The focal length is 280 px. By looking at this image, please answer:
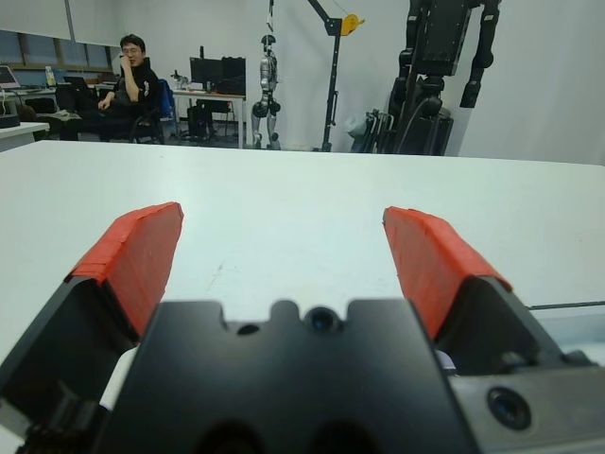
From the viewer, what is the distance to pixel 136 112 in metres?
2.396

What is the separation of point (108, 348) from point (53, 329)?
0.79 inches

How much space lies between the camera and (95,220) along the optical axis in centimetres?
30.3

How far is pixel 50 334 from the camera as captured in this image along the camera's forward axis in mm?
61

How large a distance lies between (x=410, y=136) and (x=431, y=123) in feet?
0.418

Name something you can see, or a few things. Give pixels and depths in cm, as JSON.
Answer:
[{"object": "seated person", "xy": [130, 76], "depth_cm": 225.4}]

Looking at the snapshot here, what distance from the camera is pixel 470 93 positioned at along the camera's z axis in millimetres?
1597

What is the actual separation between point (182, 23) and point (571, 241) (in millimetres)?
4082

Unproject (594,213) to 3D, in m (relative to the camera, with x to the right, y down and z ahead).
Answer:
(0.444, -0.037, 0.395)

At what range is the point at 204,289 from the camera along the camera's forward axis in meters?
0.209

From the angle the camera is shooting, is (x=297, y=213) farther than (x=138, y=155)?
No

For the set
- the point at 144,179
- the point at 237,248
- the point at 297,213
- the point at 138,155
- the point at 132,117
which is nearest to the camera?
the point at 237,248

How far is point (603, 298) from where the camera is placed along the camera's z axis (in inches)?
8.63

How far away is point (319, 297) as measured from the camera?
0.207 meters

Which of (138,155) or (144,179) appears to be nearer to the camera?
(144,179)

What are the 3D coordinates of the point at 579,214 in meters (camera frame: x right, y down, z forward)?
(0.413, -0.034, 0.388)

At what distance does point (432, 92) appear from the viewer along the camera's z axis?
155.4cm

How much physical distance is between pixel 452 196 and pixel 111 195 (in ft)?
1.576
